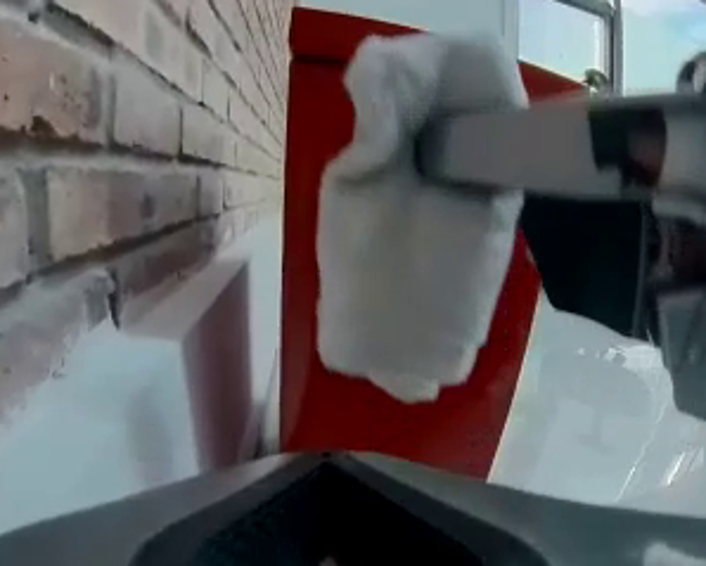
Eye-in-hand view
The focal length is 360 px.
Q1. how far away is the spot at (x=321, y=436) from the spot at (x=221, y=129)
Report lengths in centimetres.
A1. approx 39.0 cm

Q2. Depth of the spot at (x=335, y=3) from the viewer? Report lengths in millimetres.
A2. Its depth is about 1463 mm.

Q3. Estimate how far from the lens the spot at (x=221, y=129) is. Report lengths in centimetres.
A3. Roughly 42.4 cm.

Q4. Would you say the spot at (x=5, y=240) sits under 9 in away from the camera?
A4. yes

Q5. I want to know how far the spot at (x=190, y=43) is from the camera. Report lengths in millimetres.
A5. The camera is 274 mm from the spot at (x=190, y=43).

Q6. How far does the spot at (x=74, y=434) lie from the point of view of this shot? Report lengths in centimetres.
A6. Estimated at 13.7 cm.

